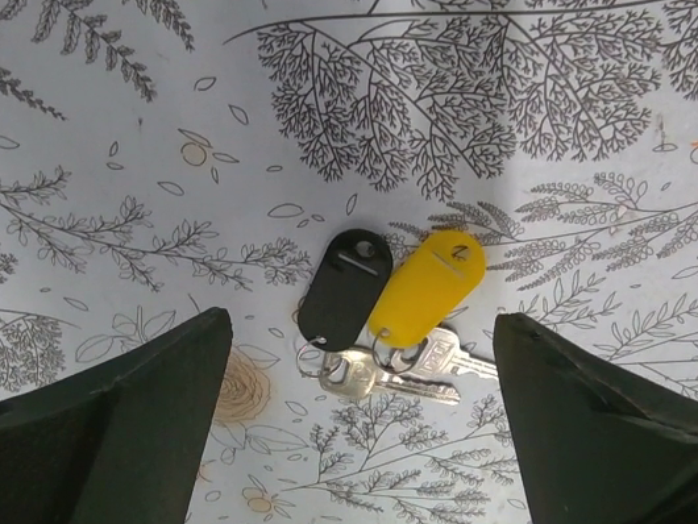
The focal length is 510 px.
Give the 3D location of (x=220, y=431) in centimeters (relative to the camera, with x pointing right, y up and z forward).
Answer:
(-5.3, -6.9, 21.3)

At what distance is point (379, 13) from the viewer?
5.16 inches

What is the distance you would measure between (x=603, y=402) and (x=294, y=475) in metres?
0.171

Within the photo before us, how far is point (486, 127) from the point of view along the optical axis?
143 mm

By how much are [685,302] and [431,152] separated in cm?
10.0

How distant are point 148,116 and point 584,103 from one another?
12.4 cm

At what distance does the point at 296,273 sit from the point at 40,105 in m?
0.090

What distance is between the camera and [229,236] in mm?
167

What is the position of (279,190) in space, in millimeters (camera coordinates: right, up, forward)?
(-21, 22, 158)

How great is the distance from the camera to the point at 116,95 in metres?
0.148

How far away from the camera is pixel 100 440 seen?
80 mm

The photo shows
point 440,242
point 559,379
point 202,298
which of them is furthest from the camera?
point 202,298

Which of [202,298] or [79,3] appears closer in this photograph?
[79,3]

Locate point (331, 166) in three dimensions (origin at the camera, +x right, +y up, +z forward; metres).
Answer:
(-0.005, 0.028, 0.153)

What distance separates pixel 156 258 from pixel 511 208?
4.60 inches

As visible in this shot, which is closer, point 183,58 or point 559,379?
point 559,379

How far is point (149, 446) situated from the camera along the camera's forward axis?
0.097m

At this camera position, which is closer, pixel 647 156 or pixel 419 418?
pixel 647 156

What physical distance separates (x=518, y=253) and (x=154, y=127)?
0.384 feet

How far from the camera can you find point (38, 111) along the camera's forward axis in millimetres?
152

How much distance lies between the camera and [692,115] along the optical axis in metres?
0.135

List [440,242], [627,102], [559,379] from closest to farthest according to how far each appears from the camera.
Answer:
1. [559,379]
2. [627,102]
3. [440,242]

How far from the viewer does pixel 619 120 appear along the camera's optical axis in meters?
0.138
